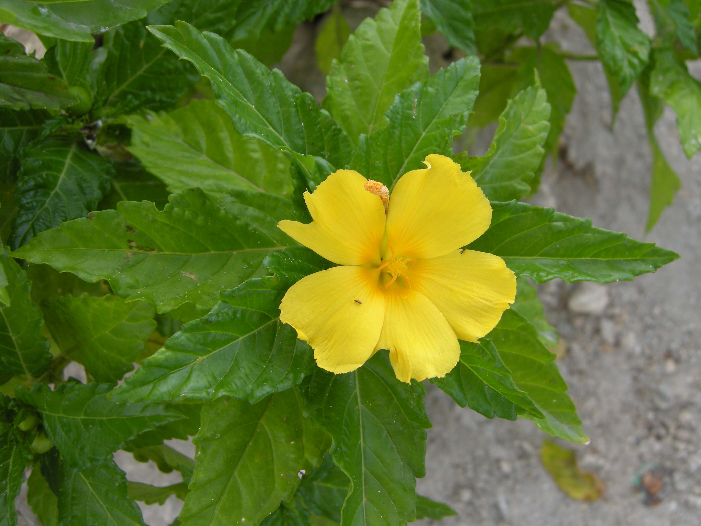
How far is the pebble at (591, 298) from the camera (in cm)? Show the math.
Endpoints: (567, 300), (609, 300)
Physical size ≈ 2.5 cm
Apparent size = 609 - 567 = 42 px
Focal length ≈ 710 px
Distance = focal length * physical size / apparent size = 710 * 2.5 / 42 = 42.3 cm
